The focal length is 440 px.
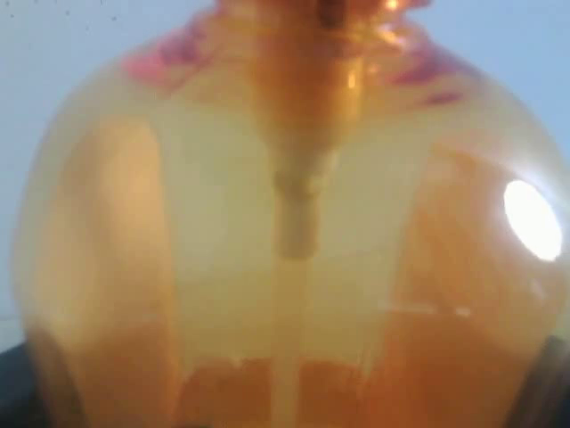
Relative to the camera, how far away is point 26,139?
0.342 metres

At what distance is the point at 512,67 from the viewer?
0.423 meters

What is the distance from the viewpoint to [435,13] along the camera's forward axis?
38.3 cm

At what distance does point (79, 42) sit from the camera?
0.322 metres

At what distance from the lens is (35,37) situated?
31.2 centimetres

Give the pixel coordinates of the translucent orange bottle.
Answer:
(285, 268)

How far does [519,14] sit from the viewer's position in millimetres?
399

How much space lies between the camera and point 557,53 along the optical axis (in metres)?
0.428

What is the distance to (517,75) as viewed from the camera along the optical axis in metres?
0.428
